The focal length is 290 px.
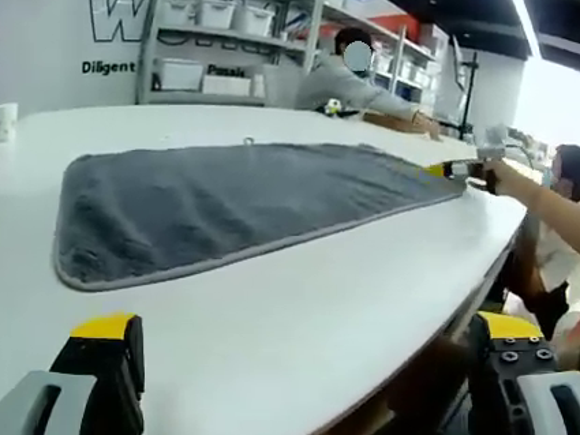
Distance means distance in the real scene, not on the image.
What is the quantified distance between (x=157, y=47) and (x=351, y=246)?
279.8cm

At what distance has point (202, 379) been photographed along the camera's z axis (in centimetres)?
13.7

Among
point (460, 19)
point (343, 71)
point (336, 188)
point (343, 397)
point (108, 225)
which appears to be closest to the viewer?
point (343, 397)

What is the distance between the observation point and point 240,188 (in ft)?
1.18

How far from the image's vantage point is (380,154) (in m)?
0.68

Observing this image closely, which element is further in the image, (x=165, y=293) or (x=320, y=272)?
(x=320, y=272)

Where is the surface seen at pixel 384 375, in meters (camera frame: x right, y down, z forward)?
(0.056, 0.100, 0.154)

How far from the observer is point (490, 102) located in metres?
4.46

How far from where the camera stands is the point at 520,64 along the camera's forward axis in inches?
146.27

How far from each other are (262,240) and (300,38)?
10.350ft

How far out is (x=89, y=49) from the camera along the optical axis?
1.78 meters

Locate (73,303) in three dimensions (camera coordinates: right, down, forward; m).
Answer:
(-0.152, 0.064, 0.155)

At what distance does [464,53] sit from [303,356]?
6758 millimetres

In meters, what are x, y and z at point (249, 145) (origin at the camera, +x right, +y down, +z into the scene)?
(-0.084, -0.145, 0.568)

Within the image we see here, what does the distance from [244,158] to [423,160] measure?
553mm

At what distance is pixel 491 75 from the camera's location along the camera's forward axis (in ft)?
14.06

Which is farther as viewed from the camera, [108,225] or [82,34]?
[82,34]

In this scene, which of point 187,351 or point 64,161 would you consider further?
point 64,161

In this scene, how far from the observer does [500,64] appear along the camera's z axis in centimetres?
407.8

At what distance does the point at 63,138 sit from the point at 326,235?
23.32 inches

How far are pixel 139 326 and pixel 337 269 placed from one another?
180mm

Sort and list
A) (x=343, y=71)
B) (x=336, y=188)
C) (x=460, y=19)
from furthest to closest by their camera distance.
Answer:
(x=460, y=19) → (x=343, y=71) → (x=336, y=188)

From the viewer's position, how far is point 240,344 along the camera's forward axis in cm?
16.6
